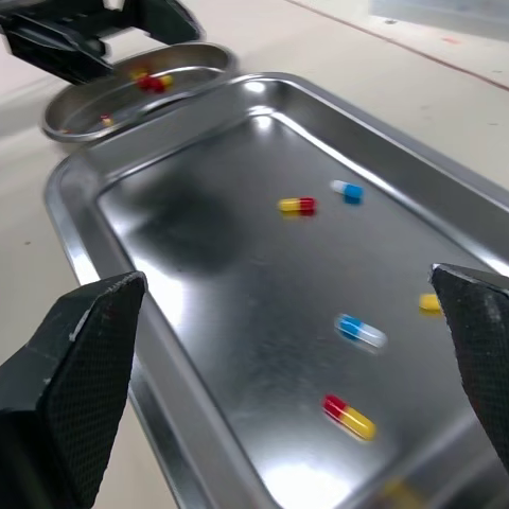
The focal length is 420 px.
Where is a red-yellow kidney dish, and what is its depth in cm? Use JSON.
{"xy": [70, 116], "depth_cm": 37.5}
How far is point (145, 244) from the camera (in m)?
0.263
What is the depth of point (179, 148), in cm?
32.7
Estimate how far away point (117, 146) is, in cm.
31.1
